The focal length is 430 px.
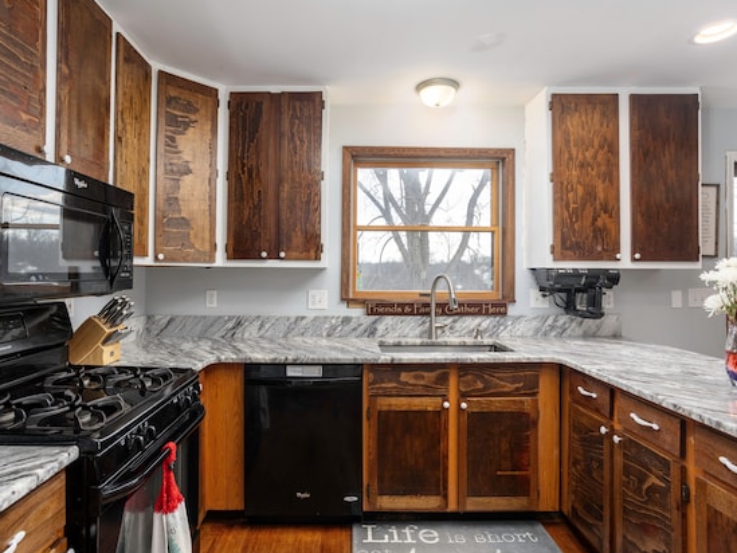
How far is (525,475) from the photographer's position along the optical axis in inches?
83.0

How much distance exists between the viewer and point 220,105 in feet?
7.65

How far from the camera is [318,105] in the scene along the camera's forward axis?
2358mm

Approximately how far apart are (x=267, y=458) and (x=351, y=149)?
178 centimetres

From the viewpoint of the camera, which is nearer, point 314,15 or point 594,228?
point 314,15

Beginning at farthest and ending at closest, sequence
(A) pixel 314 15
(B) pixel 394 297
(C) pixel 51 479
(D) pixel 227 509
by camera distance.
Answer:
(B) pixel 394 297
(D) pixel 227 509
(A) pixel 314 15
(C) pixel 51 479

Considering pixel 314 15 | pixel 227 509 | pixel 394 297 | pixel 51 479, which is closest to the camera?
pixel 51 479

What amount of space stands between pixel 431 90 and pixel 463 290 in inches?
47.1

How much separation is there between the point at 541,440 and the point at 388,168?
1760 mm

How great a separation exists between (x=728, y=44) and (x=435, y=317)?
1905 mm

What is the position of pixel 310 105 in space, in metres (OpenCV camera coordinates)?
(-0.32, -0.94, 2.35)

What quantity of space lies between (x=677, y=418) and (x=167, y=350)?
2.10 metres

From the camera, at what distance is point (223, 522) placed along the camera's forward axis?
210 centimetres

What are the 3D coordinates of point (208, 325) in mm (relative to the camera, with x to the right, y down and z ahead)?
(-962, 295, 2579)

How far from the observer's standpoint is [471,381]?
210 cm

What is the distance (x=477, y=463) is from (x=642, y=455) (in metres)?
0.77

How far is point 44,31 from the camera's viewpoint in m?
1.35

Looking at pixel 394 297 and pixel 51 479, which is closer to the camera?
pixel 51 479

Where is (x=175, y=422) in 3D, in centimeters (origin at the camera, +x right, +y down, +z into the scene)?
(-63, 47, 139)

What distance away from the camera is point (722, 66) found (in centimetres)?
217

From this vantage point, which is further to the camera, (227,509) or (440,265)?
(440,265)

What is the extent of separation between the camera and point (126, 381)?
1.44 meters

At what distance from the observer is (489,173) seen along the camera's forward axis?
8.99 feet
